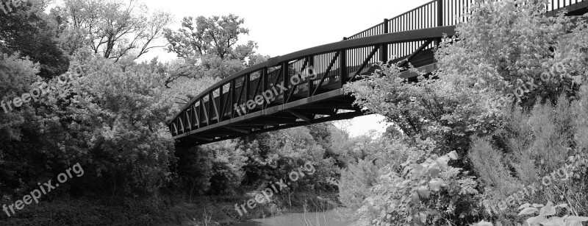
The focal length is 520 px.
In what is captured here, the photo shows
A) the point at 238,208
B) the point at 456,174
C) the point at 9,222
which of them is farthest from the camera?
the point at 238,208

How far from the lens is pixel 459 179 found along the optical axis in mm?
7555

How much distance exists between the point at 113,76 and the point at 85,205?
6.45m

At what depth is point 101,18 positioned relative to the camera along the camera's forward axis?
39375mm

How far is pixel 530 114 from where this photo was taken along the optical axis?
726 cm

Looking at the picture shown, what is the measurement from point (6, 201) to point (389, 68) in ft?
63.2

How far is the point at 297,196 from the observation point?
136 feet

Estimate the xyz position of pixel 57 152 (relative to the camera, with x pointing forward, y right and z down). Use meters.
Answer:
(23.42, -10.59, 1.75)

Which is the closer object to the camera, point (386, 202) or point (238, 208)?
point (386, 202)

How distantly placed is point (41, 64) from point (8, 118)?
778cm

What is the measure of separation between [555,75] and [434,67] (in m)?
3.66

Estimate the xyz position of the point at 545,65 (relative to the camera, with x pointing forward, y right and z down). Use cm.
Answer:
(729, 350, -66)

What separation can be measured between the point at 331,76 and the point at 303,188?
28658 millimetres

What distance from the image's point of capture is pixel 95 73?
25.0 meters

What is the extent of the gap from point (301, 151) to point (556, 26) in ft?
111

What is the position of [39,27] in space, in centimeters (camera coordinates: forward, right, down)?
(2748, -1339, -448)

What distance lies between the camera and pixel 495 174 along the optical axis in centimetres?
687

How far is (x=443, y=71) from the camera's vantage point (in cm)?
945

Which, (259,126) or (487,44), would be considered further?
(259,126)

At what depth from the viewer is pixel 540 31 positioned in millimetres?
7707

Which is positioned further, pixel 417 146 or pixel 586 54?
pixel 417 146

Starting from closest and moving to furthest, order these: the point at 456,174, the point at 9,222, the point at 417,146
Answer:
the point at 456,174, the point at 417,146, the point at 9,222

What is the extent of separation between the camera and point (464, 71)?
8422 millimetres
